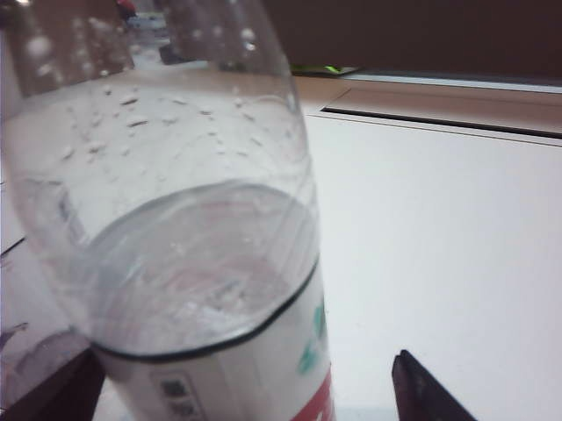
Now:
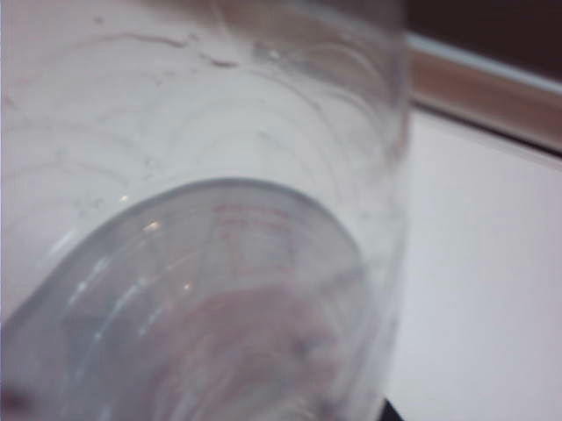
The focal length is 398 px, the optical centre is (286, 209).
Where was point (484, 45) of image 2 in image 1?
[540, 71]
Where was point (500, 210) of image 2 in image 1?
out of view
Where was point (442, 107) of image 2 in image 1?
[500, 126]
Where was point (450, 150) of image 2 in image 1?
[511, 158]
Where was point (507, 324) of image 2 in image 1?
out of view
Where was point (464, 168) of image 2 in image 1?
[527, 170]
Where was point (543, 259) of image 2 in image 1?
out of view
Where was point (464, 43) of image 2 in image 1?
[520, 73]
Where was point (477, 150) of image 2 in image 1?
[540, 155]
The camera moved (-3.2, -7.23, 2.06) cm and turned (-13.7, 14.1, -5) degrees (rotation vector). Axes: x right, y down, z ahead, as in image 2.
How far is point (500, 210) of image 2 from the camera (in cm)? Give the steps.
Match in image 1: out of view, so can't triangulate
Estimated depth ≈ 33.3 cm
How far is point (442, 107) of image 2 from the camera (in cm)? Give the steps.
Match in image 1: (500, 126)
Lens distortion: small
Corrected for the turn = (500, 126) rotated by (13.7, -14.1, 5) degrees = (407, 48)
Parallax in y = 48 - 107 = -59 px
Pixels from centre = 48 - 209 = -161 px
Depth = (focal length · move down - pixels from centre · move ahead) / parallax = (398 · (-7.23) - (-161) · 2.06) / (-59) = (-2877.54 - (-331.66)) / (-59) = -2545.88 / (-59) = 43.2 cm
